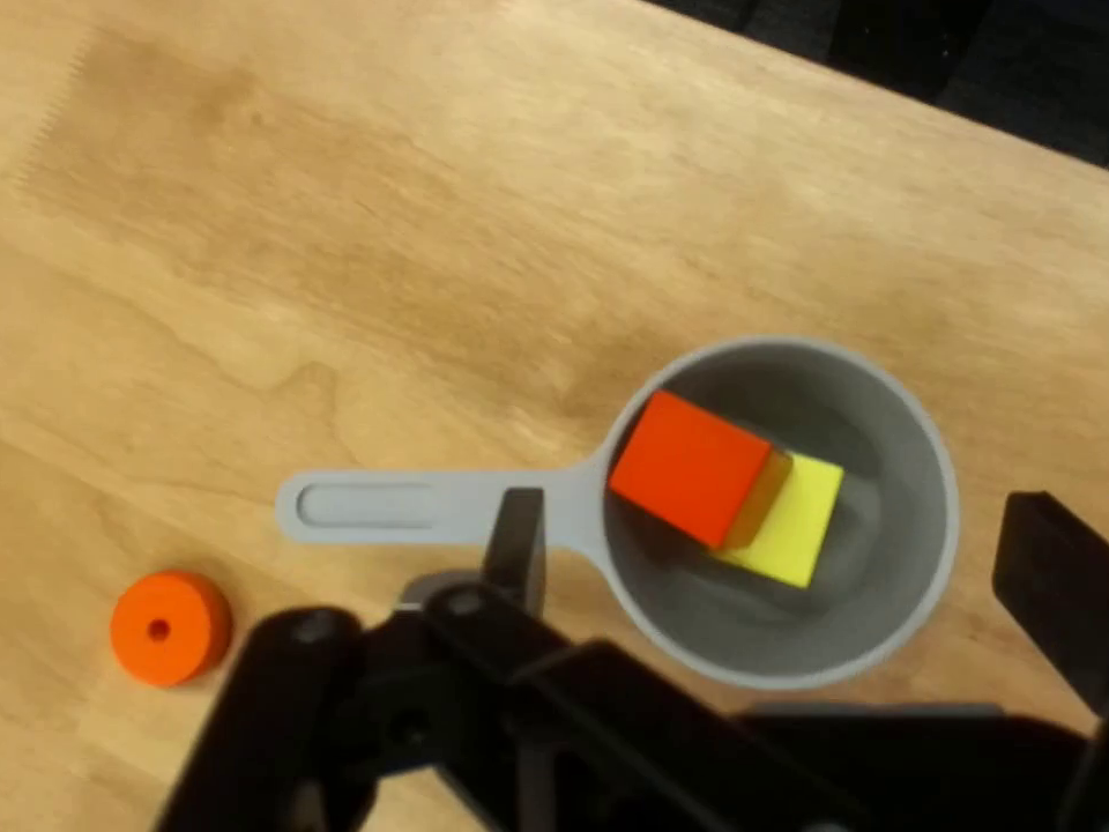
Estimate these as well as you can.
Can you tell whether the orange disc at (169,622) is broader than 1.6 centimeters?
Yep.

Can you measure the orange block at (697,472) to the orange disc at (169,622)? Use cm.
18.3

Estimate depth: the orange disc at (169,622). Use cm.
26.9

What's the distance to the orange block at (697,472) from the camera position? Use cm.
19.9

